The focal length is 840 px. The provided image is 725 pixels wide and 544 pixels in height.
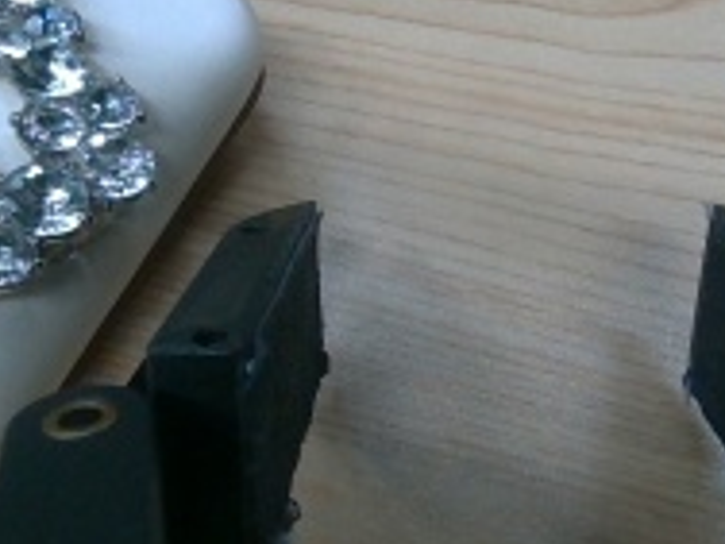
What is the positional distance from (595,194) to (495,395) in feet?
0.12

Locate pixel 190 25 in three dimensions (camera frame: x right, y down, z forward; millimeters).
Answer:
(-22, -32, 108)

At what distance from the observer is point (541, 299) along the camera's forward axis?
0.12 meters

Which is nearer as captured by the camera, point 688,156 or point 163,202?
point 163,202

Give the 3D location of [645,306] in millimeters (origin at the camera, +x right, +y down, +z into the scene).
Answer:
(41, 5, 117)

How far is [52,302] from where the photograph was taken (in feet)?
0.31

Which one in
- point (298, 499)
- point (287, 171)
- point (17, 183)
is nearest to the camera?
point (17, 183)

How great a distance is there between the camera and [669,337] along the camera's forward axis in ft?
0.38

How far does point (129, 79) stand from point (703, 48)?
0.09 m

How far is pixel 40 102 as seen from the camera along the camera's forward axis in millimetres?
92

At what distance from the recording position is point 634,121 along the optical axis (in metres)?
0.13

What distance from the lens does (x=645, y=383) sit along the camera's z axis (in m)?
0.11

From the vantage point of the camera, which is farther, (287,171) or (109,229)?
(287,171)

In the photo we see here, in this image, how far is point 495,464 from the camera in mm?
109

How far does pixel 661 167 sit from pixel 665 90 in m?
0.01

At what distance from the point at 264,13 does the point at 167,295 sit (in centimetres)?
5.4

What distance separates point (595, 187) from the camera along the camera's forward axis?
0.415 feet

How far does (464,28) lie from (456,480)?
0.08 metres

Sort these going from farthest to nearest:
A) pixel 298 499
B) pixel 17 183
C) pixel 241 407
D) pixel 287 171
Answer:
pixel 287 171 > pixel 298 499 > pixel 17 183 > pixel 241 407

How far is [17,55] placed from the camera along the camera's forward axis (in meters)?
0.10

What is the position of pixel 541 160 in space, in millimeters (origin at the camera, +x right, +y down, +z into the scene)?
(28, -18, 129)

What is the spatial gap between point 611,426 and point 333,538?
39mm

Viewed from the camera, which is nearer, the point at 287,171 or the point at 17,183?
the point at 17,183
